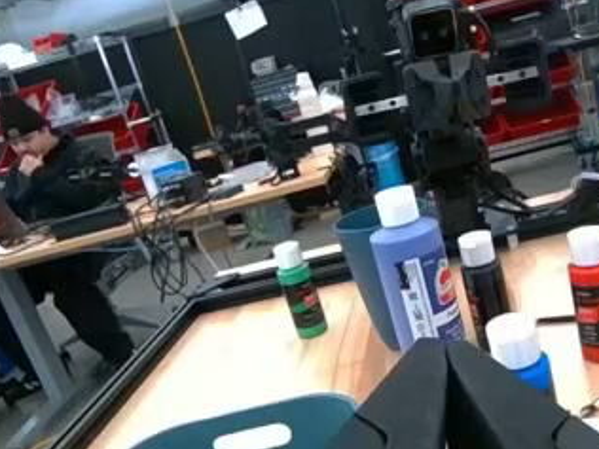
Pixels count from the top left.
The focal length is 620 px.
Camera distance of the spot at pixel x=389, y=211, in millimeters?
418 millimeters
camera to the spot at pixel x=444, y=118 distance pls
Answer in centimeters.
52.4 centimeters
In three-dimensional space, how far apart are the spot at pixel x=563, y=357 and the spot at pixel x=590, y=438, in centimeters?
42.9 centimeters
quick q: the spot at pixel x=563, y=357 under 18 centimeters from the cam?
no
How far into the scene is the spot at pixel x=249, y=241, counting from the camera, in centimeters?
412.9 centimeters
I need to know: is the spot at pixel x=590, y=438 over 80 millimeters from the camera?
no
